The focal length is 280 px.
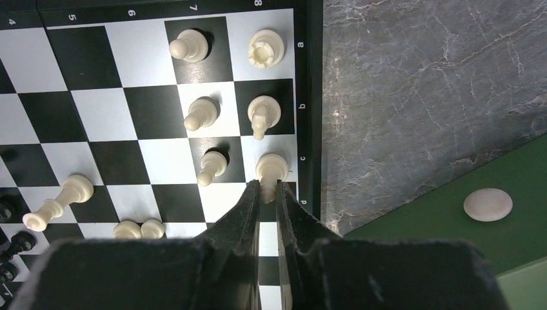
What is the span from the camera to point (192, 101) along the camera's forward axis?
0.506 feet

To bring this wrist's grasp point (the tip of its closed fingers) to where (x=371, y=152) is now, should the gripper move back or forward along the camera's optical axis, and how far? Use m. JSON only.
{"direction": "forward", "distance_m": 0.029}

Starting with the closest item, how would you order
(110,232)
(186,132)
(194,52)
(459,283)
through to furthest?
1. (459,283)
2. (194,52)
3. (186,132)
4. (110,232)

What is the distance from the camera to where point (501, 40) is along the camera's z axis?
0.145 metres

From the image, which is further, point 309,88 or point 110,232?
point 110,232

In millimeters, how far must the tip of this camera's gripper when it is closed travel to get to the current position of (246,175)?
28

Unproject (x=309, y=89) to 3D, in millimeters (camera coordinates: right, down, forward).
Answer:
(20, -35, 148)

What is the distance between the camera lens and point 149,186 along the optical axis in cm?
18.2

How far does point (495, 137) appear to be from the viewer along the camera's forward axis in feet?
0.554

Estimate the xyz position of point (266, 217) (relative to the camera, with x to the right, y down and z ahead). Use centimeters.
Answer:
(-0.4, 4.2, 18.7)

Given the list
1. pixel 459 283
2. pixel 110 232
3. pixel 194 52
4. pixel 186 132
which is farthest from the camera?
pixel 110 232

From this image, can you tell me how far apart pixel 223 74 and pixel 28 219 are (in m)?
0.133

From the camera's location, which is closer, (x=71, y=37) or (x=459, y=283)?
(x=459, y=283)

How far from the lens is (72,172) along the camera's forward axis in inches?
7.11

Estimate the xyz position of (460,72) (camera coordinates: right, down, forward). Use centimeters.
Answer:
(10.5, -4.6, 15.4)

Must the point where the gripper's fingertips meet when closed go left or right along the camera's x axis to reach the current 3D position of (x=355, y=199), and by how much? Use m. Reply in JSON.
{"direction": "right", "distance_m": 0.060}

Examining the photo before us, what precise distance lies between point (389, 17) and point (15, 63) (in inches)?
8.03

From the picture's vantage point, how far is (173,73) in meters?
0.148

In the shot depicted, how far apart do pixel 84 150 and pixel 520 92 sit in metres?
0.261

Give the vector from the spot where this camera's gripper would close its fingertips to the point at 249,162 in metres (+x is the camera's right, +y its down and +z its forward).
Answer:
(-0.011, -0.013, 0.019)

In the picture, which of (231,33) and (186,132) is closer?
(231,33)

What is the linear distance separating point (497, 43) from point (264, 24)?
4.89 inches

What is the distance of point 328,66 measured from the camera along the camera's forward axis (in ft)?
0.515

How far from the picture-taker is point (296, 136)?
15.9 centimetres

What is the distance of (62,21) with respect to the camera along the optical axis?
14.1 cm

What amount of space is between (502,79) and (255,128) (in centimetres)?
14.2

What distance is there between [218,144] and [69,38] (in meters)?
0.094
